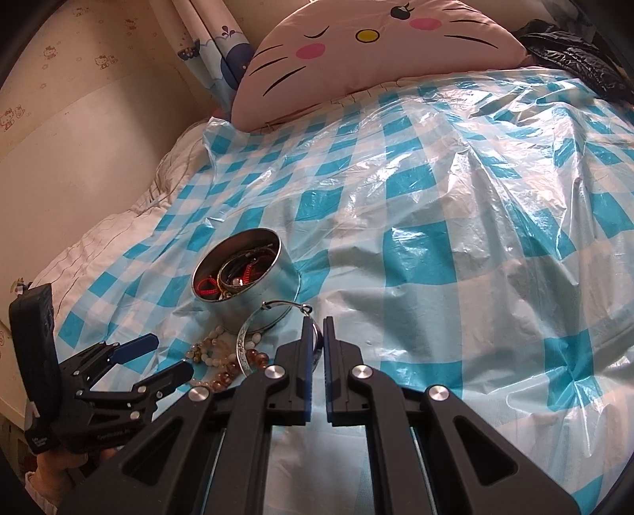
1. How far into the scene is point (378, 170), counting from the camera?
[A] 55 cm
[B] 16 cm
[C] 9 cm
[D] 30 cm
[D] 30 cm
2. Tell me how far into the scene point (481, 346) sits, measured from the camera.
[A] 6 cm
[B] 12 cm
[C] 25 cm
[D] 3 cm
[B] 12 cm
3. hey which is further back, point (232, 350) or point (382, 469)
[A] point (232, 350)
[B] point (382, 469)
[A] point (232, 350)
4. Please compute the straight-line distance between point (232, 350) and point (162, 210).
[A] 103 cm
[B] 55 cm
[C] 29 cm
[B] 55 cm
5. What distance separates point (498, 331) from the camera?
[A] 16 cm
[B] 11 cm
[B] 11 cm
